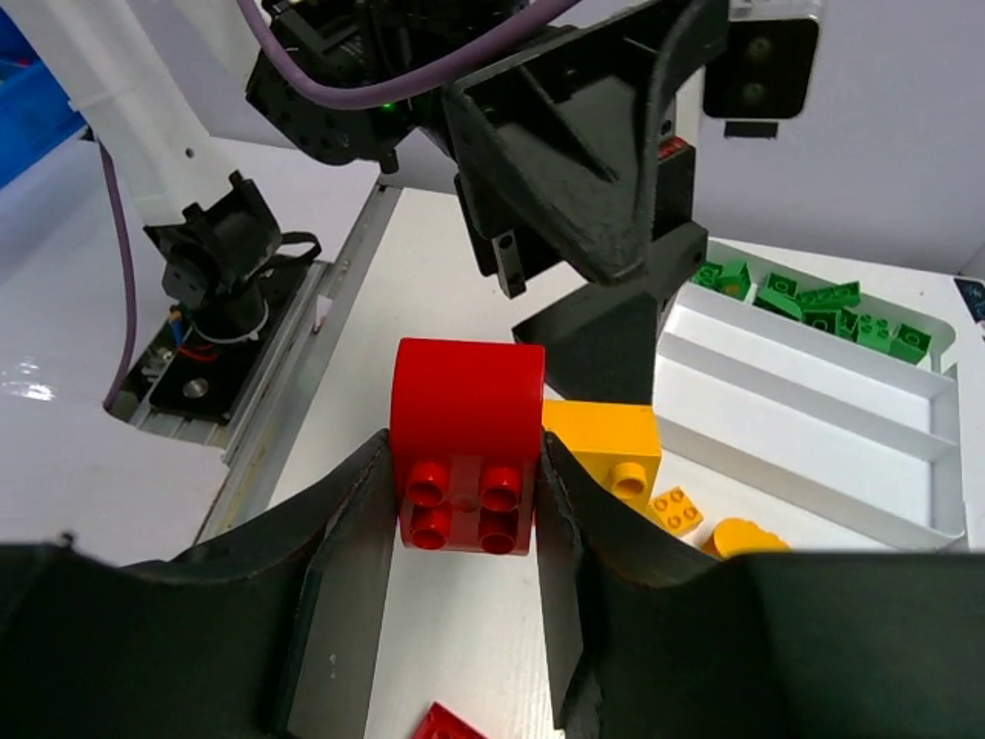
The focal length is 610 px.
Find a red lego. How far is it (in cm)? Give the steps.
Pixel: (467, 407)
Endpoints: (390, 442), (539, 450)
Apparent size = √((539 − 390)² + (450 − 442)²) = 149 px
Actual size ≈ 3.1 cm
Depth = focal length × actual size ÷ apparent size = 610 × 3.1 ÷ 149 = 12.7 cm
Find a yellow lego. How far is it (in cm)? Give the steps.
Pixel: (674, 514)
Endpoints: (660, 495), (689, 531)
Apparent size = √((689 − 660)² + (531 − 495)²) = 46 px
Actual size ≈ 3.3 cm
Depth = focal length × actual size ÷ apparent size = 610 × 3.3 ÷ 46 = 43.8 cm
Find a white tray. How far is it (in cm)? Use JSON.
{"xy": [802, 419], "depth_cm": 54.7}
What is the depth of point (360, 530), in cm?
10.3
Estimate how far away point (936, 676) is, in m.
0.03
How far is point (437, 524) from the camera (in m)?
0.14
